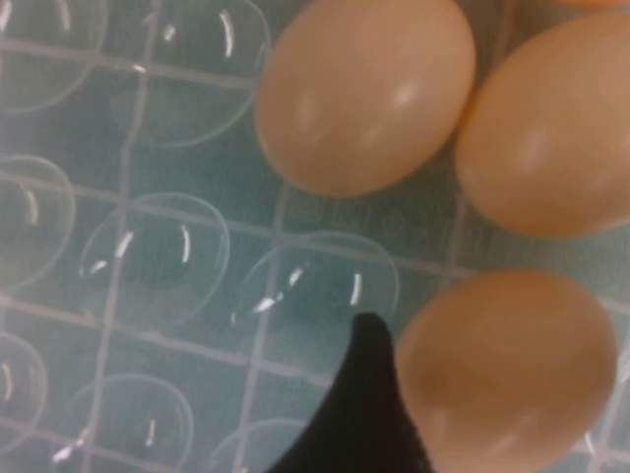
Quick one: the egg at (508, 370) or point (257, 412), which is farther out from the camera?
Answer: point (257, 412)
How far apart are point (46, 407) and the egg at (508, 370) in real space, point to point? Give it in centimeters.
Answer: 14.7 centimeters
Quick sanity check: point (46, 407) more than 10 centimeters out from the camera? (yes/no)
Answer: yes
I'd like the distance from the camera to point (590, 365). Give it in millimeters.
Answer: 126 millimeters
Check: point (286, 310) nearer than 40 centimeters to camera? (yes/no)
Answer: yes
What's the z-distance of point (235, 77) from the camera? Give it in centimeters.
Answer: 16.8 centimeters
